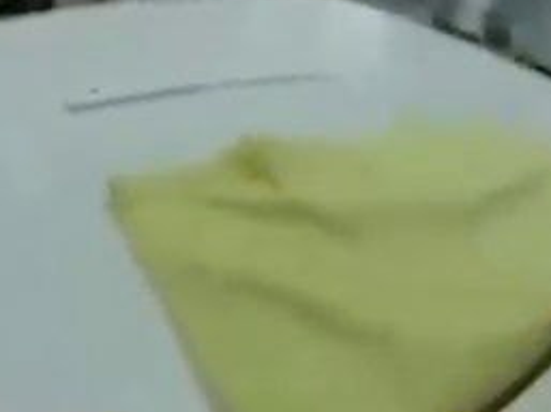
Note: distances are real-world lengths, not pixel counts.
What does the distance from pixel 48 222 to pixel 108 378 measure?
11.4cm

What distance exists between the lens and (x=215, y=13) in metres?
0.761

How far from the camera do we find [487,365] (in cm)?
17.1

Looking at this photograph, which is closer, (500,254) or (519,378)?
(519,378)

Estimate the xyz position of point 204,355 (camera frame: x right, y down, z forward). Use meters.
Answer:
(-0.027, 0.057, 0.168)

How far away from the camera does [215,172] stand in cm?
27.7

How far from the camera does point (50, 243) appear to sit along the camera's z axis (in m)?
0.216

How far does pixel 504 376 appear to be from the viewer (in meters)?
0.166

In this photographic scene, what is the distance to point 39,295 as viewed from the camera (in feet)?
0.610

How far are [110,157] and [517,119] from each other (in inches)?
16.44

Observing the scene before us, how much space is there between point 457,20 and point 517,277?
3.810m

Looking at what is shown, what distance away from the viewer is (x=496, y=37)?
3.135 m

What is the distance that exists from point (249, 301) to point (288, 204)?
7.6 cm

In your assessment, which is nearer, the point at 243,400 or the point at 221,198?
the point at 243,400

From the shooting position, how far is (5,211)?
23.6 cm

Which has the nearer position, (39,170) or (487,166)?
(39,170)

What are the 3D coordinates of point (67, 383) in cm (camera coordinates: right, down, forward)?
(-7.9, 6.6, 15.0)
